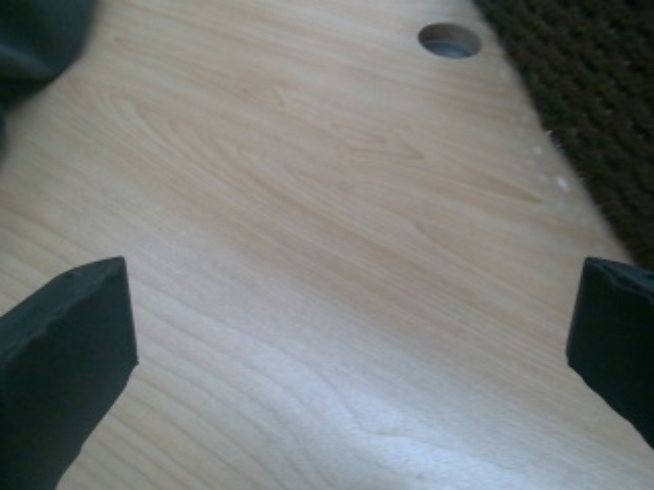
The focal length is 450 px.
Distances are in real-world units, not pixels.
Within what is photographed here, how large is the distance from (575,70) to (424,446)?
0.225 m

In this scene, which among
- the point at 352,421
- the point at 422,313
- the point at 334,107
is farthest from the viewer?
the point at 334,107

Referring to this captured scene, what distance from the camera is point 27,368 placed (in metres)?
0.057

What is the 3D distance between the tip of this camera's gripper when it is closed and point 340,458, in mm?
103

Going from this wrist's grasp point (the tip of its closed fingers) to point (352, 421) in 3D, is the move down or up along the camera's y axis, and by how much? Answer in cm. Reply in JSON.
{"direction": "down", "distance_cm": 6.8}

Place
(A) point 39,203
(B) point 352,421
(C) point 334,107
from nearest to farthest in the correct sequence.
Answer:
(B) point 352,421
(A) point 39,203
(C) point 334,107

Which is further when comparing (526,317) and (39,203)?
(39,203)

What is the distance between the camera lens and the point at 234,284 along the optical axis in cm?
21.9

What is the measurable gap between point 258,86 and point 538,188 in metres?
0.193

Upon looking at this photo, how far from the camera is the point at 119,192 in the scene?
25.0 centimetres

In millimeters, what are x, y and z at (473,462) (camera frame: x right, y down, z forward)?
(58, 87, 180)

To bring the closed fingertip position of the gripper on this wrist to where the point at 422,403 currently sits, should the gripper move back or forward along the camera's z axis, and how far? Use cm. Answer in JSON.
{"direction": "forward", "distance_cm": 7.9}

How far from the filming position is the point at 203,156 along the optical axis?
26.8 cm

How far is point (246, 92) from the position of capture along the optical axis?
30.3cm

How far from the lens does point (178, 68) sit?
1.039 ft

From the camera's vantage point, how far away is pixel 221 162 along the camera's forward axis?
0.265 metres

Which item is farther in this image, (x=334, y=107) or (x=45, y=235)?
(x=334, y=107)

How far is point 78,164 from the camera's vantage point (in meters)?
0.261

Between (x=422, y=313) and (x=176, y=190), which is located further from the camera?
(x=176, y=190)

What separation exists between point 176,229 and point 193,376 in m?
0.082

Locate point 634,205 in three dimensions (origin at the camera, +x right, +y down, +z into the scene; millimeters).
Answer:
(153, -20, 227)

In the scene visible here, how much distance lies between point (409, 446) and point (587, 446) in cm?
7.3

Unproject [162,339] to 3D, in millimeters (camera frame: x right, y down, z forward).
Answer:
(-76, 44, 202)

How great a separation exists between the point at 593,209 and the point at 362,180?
131 millimetres

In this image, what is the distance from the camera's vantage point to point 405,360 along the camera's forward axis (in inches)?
7.95

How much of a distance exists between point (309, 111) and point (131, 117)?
4.61 inches

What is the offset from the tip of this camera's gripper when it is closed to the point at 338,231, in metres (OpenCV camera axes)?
(0.001, -0.014, 0.128)
